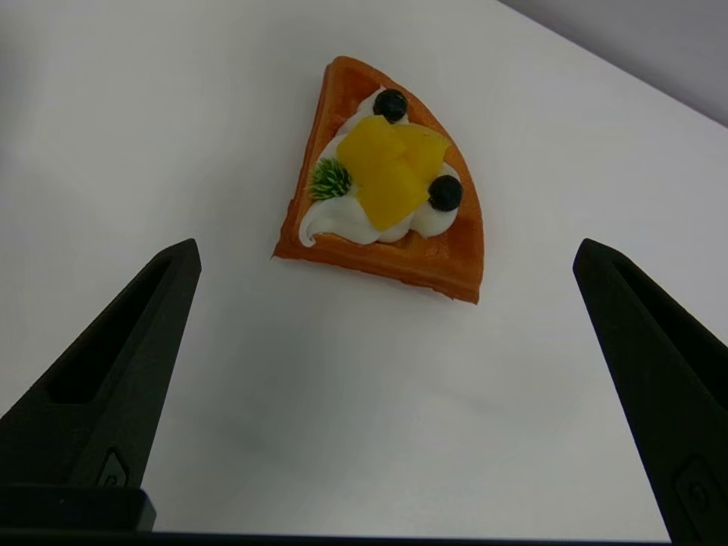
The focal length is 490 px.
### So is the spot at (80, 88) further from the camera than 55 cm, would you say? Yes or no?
no

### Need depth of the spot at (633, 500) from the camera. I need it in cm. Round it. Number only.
30

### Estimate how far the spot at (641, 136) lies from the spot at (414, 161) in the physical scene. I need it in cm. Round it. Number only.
20

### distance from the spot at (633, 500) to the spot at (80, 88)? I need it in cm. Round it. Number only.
42

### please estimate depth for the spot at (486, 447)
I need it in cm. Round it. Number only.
29

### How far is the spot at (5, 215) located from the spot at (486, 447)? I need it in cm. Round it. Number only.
31

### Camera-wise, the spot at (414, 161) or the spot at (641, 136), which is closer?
spot at (414, 161)

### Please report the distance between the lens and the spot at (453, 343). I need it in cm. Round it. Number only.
30

